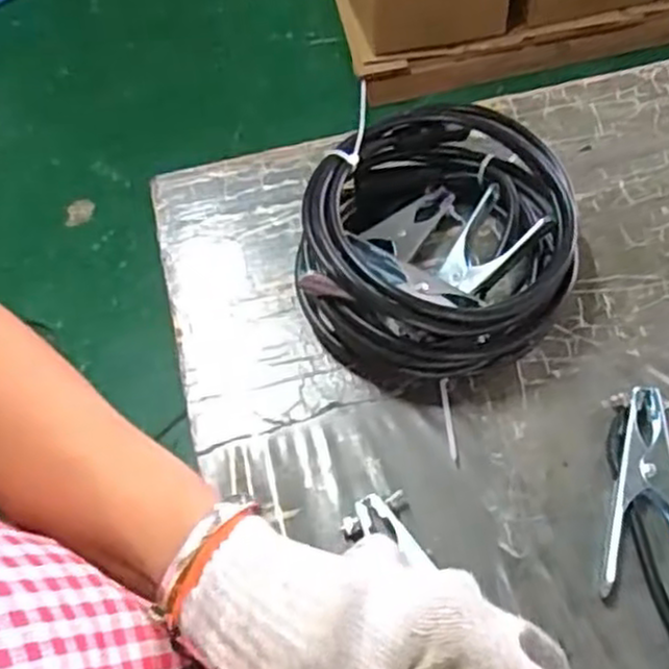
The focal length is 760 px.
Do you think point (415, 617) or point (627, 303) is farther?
point (627, 303)

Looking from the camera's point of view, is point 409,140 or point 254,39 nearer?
point 409,140

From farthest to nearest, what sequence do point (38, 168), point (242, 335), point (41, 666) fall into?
point (38, 168) → point (242, 335) → point (41, 666)

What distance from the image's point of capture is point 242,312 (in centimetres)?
59.3

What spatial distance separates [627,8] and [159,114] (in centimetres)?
106.1

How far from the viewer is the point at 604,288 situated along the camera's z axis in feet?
1.853

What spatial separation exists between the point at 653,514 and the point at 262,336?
299mm

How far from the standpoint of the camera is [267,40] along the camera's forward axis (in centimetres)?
172.6

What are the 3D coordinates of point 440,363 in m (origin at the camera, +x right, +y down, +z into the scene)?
(0.072, 0.018, 0.513)

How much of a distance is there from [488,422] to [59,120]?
1.515 metres

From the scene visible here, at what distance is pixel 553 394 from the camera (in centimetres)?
53.6

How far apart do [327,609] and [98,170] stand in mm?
1566

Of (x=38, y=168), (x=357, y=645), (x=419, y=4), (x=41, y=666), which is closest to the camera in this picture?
(x=41, y=666)

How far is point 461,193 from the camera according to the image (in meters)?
0.601

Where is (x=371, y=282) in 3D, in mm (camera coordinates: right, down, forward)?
(25, -35, 505)

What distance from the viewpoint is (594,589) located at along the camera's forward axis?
0.477 metres

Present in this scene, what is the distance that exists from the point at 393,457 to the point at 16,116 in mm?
1568

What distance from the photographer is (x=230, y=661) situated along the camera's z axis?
26.2 centimetres

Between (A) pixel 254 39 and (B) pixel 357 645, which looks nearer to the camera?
(B) pixel 357 645

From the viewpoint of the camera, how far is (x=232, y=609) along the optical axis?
26.3cm

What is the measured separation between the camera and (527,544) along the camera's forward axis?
0.494 metres

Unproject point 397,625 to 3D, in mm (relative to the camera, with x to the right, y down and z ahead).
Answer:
(22, 92, 257)

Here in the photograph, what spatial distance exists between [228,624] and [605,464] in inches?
12.86
